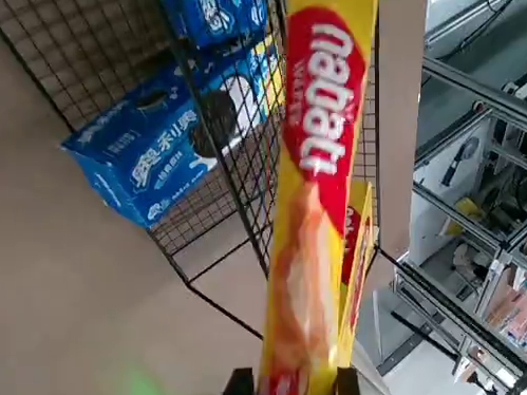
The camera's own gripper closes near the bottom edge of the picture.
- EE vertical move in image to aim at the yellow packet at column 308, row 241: up
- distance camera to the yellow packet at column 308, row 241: 5.1 in
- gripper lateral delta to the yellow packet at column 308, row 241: 0.2 in to the right
